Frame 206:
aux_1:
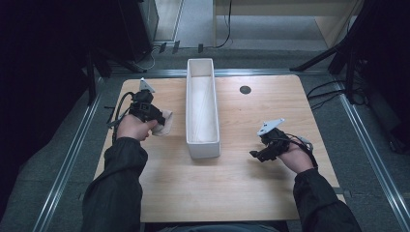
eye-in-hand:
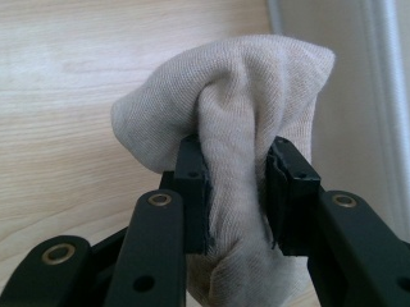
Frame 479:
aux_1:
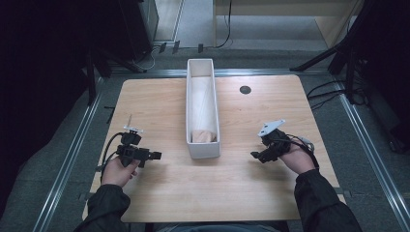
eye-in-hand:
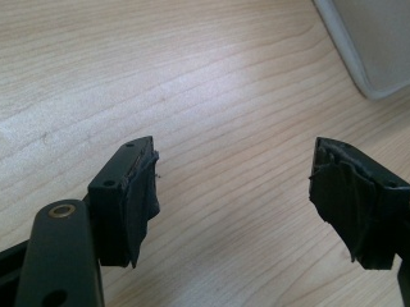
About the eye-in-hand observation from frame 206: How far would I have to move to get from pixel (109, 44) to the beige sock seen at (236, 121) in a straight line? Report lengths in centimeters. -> 13.9 cm
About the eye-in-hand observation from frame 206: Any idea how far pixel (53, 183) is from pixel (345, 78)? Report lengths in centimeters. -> 19.4 cm
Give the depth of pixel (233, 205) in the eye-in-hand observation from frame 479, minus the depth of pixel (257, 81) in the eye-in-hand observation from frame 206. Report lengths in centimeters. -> 4.6 cm
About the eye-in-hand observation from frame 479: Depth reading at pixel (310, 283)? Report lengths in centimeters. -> 14.5 cm
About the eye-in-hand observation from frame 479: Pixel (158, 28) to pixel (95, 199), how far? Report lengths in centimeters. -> 10.0 cm
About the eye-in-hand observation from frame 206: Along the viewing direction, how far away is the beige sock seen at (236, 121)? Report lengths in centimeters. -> 9.1 cm
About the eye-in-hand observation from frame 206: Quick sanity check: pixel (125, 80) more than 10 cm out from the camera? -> Yes
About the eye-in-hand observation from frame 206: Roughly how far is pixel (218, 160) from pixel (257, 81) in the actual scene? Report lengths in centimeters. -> 2.9 cm
